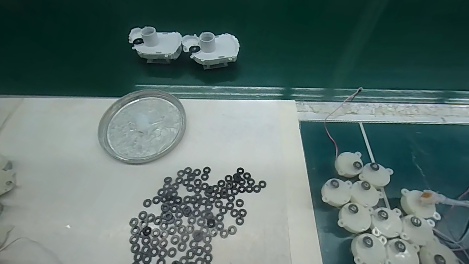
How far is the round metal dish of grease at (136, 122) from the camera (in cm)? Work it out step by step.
Opposite edges: (97, 127), (186, 127)
Real size ≈ 14.0 cm
Size in pixels = 186 − 97 = 89 px
Focal length ≈ 230 px
Depth = focal length × real size / size in pixels = 230 × 14.0 / 89 = 36.2 cm
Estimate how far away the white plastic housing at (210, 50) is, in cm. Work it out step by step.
Opposite edges: (183, 50), (238, 41)
Real size ≈ 10.7 cm
Size in pixels = √((238 − 183)² + (50 − 41)²) = 56 px
Depth = focal length × real size / size in pixels = 230 × 10.7 / 56 = 43.9 cm
